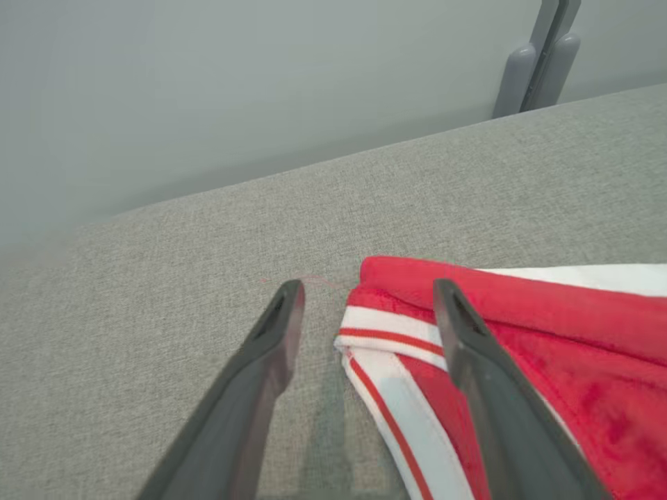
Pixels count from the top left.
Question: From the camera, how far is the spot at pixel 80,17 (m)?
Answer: 0.305m

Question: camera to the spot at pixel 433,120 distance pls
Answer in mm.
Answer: 490mm

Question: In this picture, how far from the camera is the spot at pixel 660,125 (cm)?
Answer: 21.0cm

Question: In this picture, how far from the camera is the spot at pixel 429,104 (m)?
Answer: 0.463m

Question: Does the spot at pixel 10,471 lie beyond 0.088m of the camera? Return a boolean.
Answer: true

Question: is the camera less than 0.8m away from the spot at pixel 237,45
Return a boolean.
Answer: true

